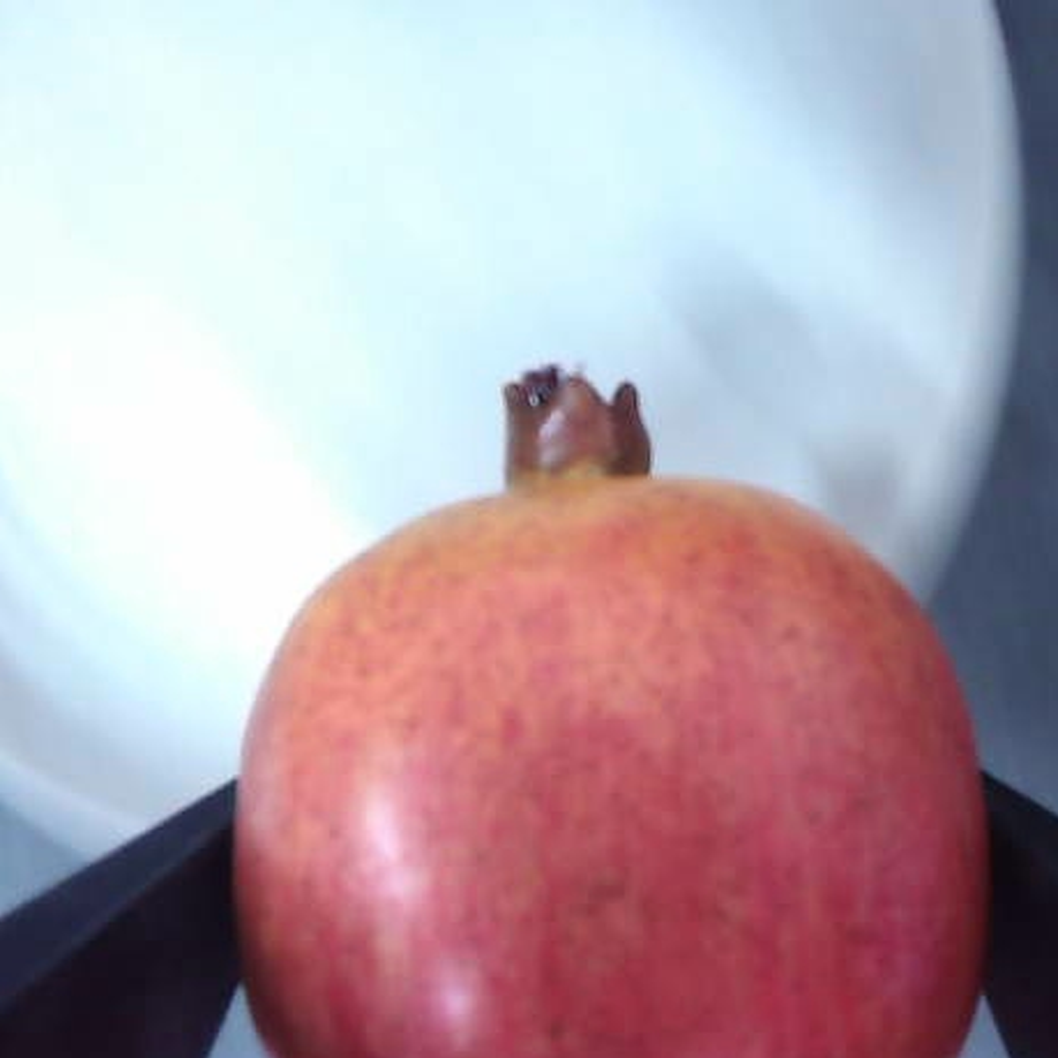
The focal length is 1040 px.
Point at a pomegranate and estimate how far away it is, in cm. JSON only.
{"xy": [611, 819], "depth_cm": 8.2}
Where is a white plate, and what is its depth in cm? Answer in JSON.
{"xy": [210, 266], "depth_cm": 18.2}
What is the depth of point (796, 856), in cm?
8.4
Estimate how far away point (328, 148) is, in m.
0.178
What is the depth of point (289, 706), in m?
0.097
